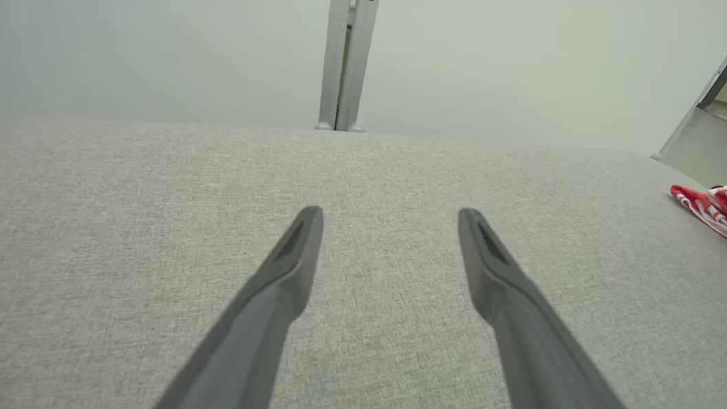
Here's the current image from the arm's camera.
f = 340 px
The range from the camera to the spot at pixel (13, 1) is 17.9 inches.
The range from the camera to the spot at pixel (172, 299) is 6.6 inches.
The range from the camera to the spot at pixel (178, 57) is 21.4 inches.
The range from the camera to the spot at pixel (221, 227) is 8.3 inches.
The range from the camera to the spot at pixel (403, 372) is 6.2 inches.
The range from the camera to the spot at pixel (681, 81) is 31.9 inches.
